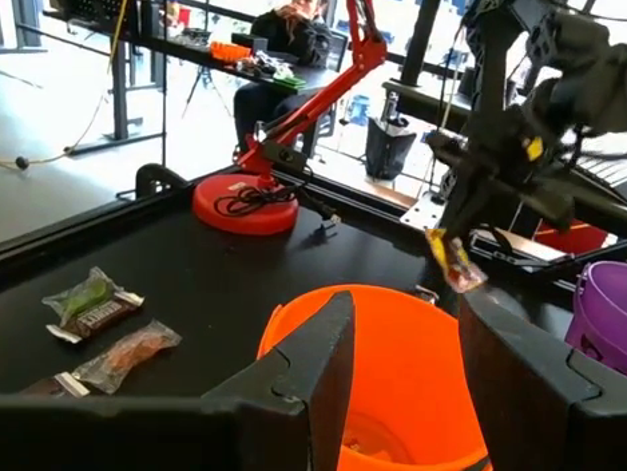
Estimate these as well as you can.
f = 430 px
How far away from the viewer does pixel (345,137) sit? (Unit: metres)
3.479 metres
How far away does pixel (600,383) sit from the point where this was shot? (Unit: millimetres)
56 millimetres
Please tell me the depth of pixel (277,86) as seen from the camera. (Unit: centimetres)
195.7 centimetres
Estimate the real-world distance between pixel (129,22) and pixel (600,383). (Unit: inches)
99.6 inches
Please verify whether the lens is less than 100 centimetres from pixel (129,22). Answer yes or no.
No
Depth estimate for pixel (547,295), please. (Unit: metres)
0.586 metres
